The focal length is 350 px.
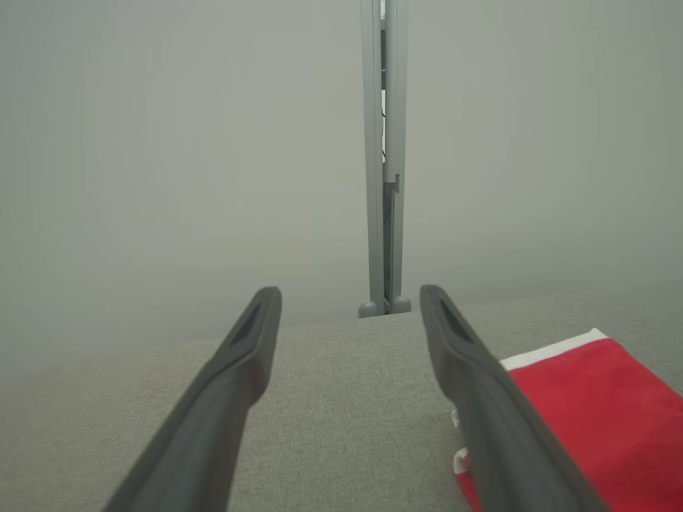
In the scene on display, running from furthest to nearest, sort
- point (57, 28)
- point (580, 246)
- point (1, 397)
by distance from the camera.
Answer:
point (580, 246) → point (57, 28) → point (1, 397)

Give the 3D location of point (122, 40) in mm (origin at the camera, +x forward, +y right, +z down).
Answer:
(544, -333, -328)

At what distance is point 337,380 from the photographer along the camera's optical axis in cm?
32.7

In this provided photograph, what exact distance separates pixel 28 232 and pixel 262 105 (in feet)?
1.555

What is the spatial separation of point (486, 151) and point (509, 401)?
0.686 metres

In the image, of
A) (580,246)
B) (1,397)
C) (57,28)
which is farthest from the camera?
(580,246)

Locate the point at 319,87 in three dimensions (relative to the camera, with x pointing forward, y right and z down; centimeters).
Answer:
(59.4, -3.6, -28.1)

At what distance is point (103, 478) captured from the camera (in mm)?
245

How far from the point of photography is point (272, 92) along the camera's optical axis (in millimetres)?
589

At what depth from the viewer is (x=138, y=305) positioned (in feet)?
2.282

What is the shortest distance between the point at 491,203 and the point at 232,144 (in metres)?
0.504

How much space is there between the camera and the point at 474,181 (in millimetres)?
681

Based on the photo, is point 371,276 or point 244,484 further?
point 371,276

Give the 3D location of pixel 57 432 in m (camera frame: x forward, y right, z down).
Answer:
(0.295, -0.244, 0.152)

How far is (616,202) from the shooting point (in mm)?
713

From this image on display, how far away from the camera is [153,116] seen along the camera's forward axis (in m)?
0.584

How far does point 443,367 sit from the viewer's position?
8.2 cm

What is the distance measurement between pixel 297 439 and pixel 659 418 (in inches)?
9.17

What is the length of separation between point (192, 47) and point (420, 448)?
629 millimetres

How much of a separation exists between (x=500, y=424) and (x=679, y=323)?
0.487 m

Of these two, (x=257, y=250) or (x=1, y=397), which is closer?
(x=1, y=397)

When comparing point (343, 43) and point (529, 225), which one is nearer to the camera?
point (343, 43)

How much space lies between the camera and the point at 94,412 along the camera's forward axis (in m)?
0.317
